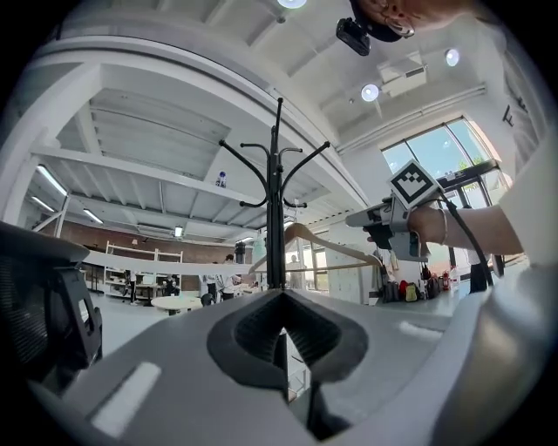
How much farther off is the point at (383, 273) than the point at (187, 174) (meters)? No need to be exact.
about 0.8m
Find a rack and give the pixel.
(275, 218)
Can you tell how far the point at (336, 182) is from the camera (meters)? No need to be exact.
about 1.9m
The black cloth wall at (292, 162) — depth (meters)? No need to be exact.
black cloth wall not found
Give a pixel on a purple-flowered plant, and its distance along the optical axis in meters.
not in frame
